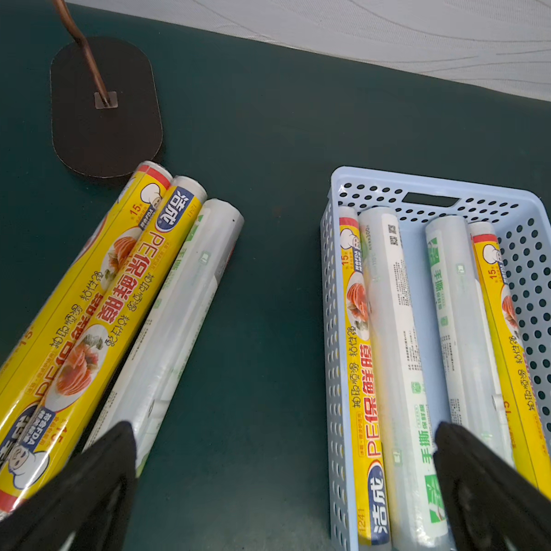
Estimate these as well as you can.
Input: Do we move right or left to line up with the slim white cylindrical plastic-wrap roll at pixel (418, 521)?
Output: right
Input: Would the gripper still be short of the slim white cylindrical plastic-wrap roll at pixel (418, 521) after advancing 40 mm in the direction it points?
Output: yes
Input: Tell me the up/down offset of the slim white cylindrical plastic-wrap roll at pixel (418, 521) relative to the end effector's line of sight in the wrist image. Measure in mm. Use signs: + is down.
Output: +195
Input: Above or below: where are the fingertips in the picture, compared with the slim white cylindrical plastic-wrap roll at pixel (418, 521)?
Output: above
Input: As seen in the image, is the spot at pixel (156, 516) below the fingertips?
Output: yes
